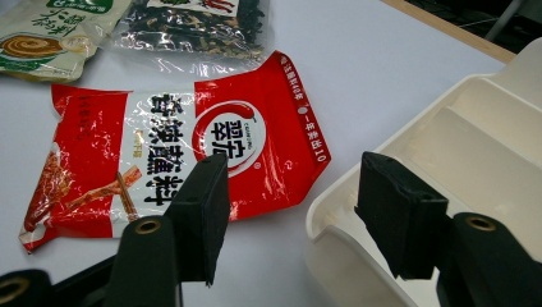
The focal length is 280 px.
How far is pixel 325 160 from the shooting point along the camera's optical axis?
0.628 ft

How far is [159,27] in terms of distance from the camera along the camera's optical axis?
293 millimetres

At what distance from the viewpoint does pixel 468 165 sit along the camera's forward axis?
0.198m

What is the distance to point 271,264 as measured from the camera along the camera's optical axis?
0.187 meters

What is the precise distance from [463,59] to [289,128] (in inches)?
10.24

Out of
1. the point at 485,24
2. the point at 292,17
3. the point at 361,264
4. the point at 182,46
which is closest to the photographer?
the point at 361,264

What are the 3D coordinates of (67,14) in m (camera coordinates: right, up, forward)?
(-0.239, 0.163, 0.324)

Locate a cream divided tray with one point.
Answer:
(511, 146)

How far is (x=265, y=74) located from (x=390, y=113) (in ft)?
0.424

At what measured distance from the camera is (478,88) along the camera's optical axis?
21.4 cm

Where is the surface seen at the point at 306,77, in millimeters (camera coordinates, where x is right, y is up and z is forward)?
(38, 82, 298)

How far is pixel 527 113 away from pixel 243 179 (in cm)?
20.8

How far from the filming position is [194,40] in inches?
11.49

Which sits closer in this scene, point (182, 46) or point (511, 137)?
point (511, 137)

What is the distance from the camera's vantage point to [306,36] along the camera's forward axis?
341 millimetres

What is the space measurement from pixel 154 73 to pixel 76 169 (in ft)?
0.412

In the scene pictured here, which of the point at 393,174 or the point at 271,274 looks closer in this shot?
the point at 393,174

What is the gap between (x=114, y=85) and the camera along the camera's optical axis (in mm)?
274
